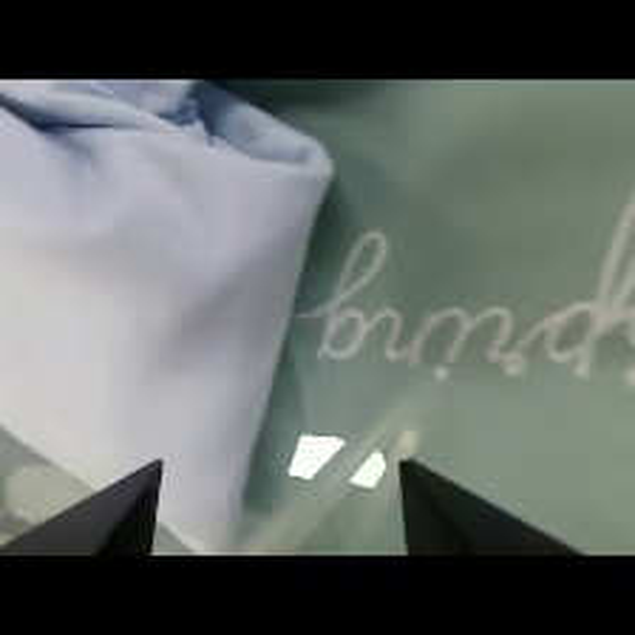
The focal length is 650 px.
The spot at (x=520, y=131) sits 6.0 in from the camera.
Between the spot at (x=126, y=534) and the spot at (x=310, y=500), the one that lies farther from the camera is the spot at (x=310, y=500).
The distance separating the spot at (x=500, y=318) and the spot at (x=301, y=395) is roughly 2.9 in.
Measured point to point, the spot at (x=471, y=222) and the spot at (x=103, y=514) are 4.5 in apart.
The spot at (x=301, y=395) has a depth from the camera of 8.6 in.
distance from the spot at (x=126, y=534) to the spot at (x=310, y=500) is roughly 3.6 in
